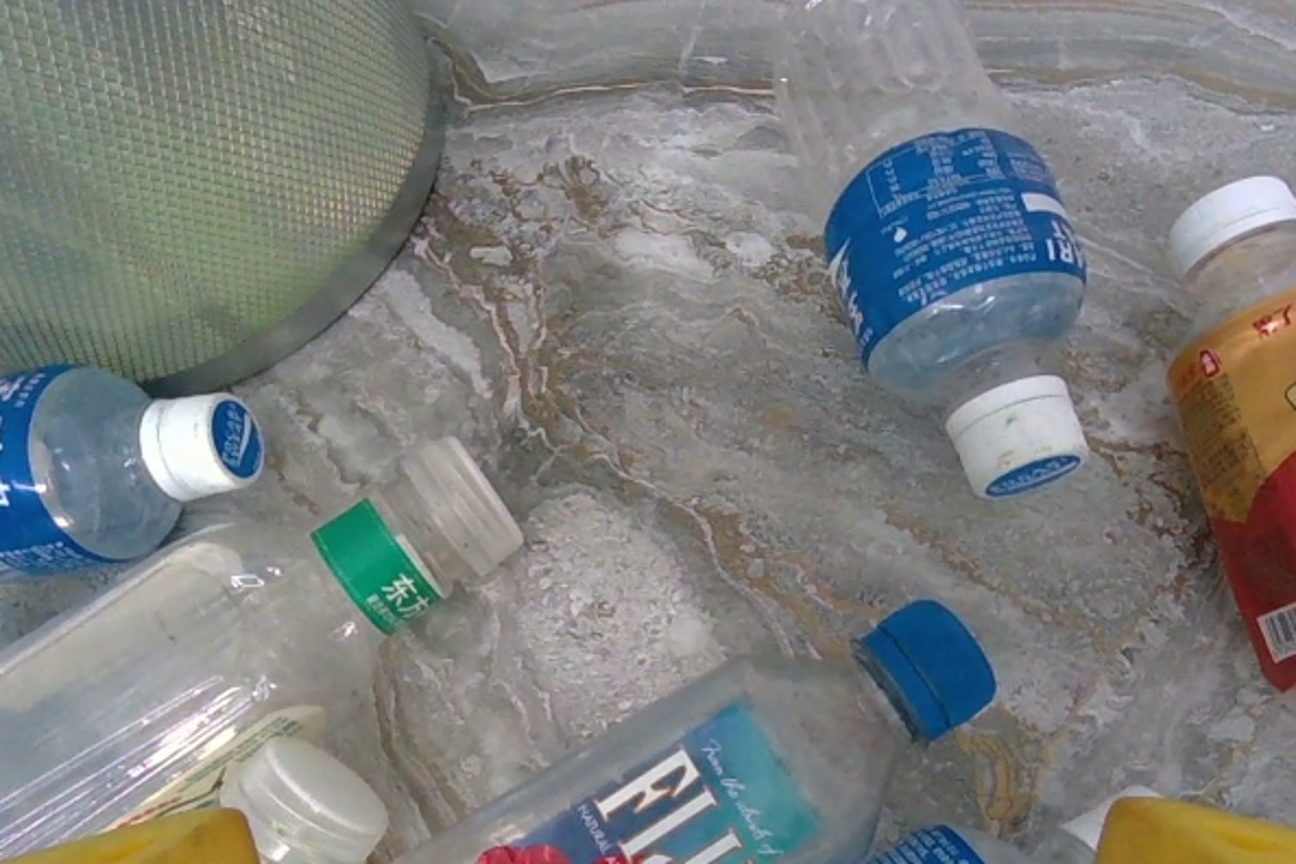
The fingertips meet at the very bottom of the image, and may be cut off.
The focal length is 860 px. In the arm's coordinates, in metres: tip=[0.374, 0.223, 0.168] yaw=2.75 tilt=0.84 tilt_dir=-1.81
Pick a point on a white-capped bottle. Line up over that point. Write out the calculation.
White-capped bottle: at (88, 468)
Spot straight below the gripper: (753, 857)
Error right in the image: about -0.186 m
Error up in the image: about 0.108 m
Image right, in the arm's axes = (cos(yaw), sin(yaw)) = (cos(2.75), sin(2.75)) = (-0.924, 0.382)
Image up, in the arm's axes = (-sin(yaw), cos(yaw)) = (-0.382, -0.924)
Move = error right * image right + error up * image up = -0.186 * (-0.924, 0.382) + 0.108 * (-0.382, -0.924) = (0.131, -0.171) m
Goal = tip + move = (0.374, 0.223) + (0.131, -0.171) = (0.505, 0.052) m
Distance to move = sqrt(0.131^2 + (-0.171)^2) = 0.215 m
Lined up before the move (within 0.02 m)? 0.215 >= 0.02, so no
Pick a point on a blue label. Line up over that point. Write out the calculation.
Blue label: at (952, 212)
Spot straight below the gripper: (753, 857)
Error right in the image: about 0.059 m
Error up in the image: about 0.149 m
Image right, in the arm's axes = (cos(yaw), sin(yaw)) = (cos(2.75), sin(2.75)) = (-0.924, 0.382)
Image up, in the arm's axes = (-sin(yaw), cos(yaw)) = (-0.382, -0.924)
Move = error right * image right + error up * image up = 0.059 * (-0.924, 0.382) + 0.149 * (-0.382, -0.924) = (-0.111, -0.115) m
Goal = tip + move = (0.374, 0.223) + (-0.111, -0.115) = (0.263, 0.108) m
Distance to move = sqrt((-0.111)^2 + (-0.115)^2) = 0.160 m
Lined up before the move (within 0.02 m)? 0.160 >= 0.02, so no
